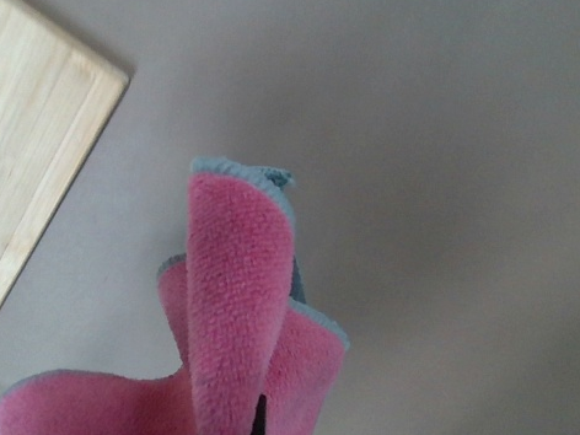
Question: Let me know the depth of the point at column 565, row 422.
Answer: Its depth is about 53.0 cm.

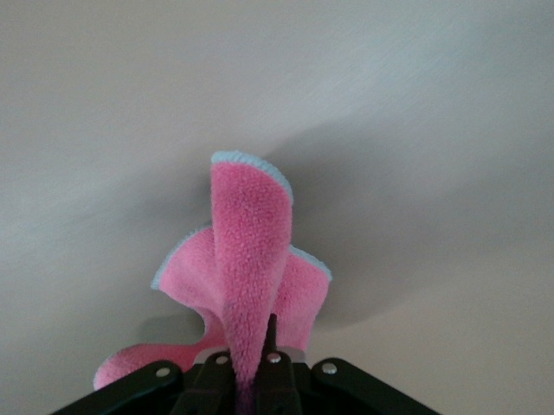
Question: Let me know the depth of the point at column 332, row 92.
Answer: Its depth is about 19.9 cm.

